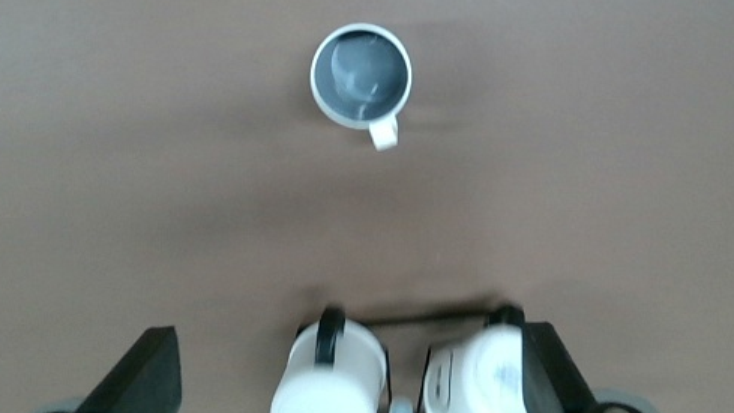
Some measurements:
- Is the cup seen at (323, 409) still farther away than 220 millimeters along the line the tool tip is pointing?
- yes
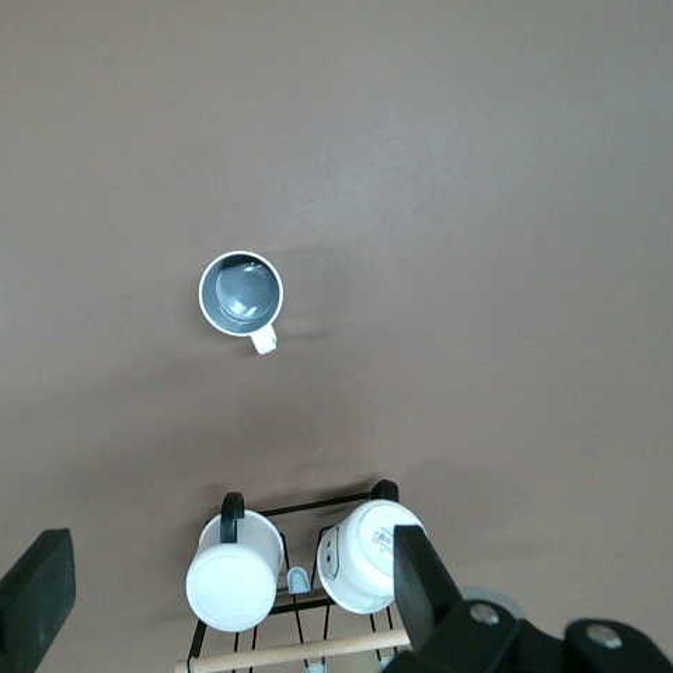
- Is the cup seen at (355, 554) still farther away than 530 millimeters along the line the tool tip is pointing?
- no
